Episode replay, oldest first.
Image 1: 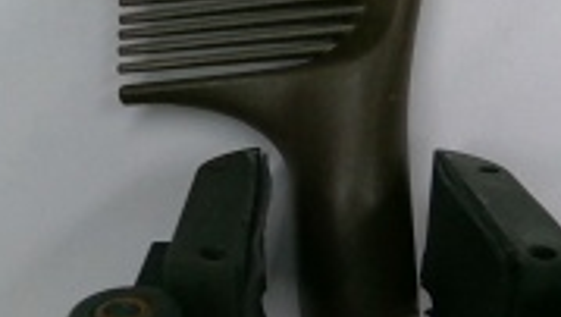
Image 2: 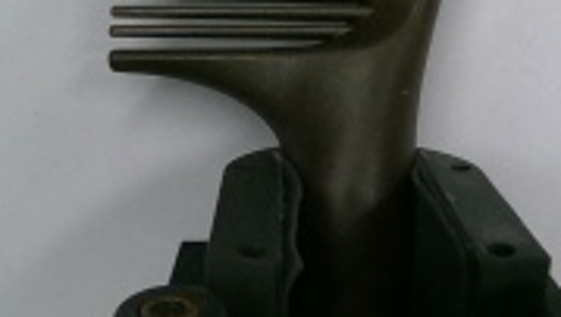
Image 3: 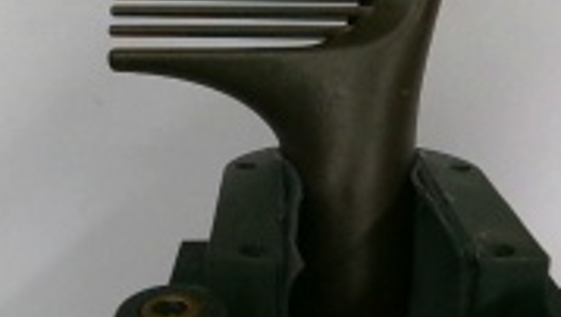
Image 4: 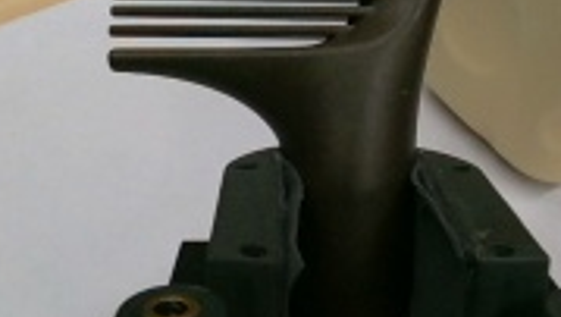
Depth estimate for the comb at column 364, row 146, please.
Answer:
10cm
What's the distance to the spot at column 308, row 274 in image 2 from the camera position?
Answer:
9cm
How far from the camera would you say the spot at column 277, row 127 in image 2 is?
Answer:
9cm
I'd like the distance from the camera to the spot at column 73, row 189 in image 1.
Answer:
12cm
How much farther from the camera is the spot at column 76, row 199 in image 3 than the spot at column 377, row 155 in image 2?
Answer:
8cm
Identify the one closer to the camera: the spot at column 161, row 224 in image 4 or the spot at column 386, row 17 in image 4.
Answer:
the spot at column 386, row 17 in image 4
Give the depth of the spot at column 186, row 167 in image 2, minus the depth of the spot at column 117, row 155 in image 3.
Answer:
-7cm
